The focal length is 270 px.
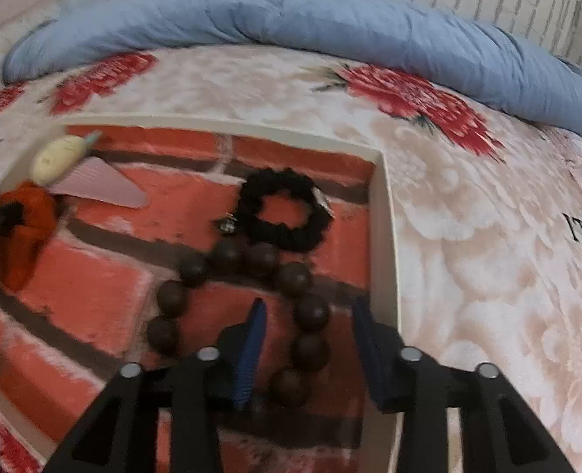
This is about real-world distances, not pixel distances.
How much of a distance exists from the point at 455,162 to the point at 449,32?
1.289ft

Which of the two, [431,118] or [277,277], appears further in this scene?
[431,118]

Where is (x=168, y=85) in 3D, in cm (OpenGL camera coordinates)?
(-16.9, 20.1, -29.4)

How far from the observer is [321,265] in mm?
157

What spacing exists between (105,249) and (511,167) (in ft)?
1.442

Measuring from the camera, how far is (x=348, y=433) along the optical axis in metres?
0.101

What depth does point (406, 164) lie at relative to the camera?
21.7 cm

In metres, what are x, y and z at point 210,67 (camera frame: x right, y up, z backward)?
(-0.126, 0.253, -0.335)

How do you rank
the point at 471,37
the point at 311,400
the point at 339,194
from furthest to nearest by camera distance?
the point at 471,37 > the point at 339,194 > the point at 311,400

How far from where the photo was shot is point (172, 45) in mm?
416

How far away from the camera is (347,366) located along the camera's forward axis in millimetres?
123

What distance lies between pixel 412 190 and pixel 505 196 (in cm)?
12.6

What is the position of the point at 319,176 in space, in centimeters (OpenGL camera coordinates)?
(2.1, 4.6, -19.9)

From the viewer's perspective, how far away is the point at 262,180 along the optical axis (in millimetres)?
172

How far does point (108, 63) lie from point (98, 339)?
22.29 inches

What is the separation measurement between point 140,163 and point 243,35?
39.1cm

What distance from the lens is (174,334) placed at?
11.3 cm

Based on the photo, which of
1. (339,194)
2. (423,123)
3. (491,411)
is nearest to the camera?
(491,411)

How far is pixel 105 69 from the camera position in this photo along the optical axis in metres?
0.351

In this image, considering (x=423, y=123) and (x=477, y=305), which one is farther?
(x=423, y=123)

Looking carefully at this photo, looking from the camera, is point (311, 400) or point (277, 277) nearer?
point (311, 400)

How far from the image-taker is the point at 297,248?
0.507ft

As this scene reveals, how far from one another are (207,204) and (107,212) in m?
0.079
